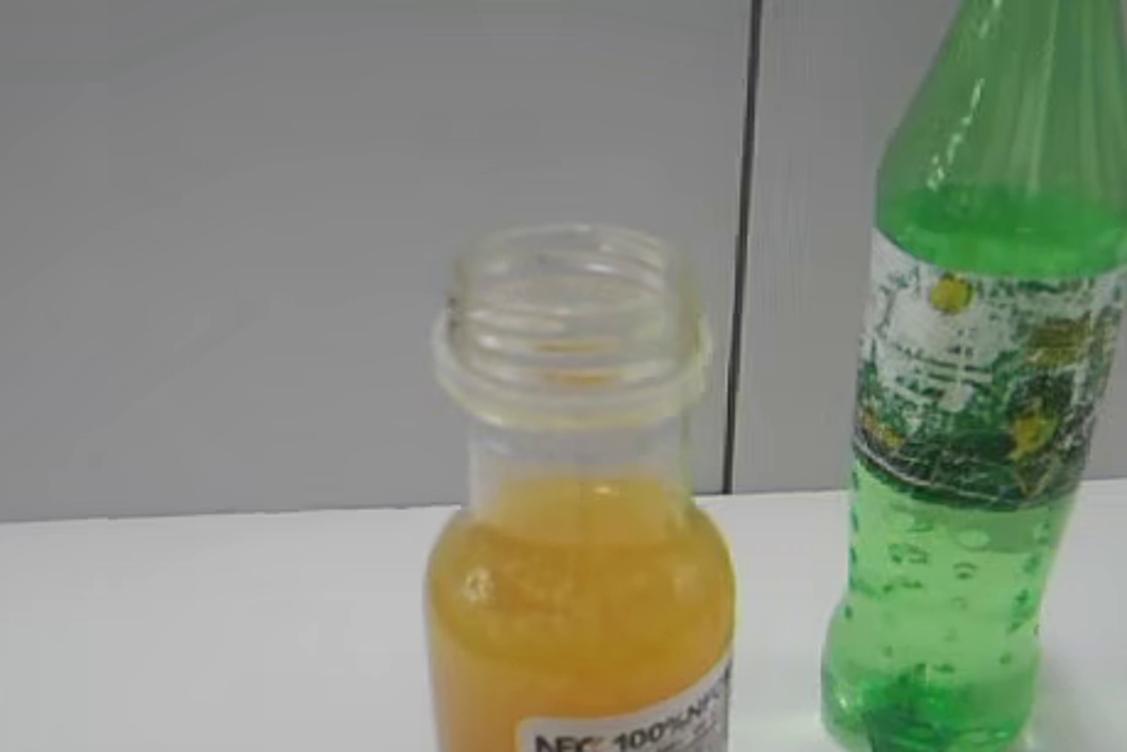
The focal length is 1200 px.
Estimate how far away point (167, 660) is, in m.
0.361
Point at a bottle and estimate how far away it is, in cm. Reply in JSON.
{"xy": [1015, 165], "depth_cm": 25.5}
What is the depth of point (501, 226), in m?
0.403
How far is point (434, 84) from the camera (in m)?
0.374
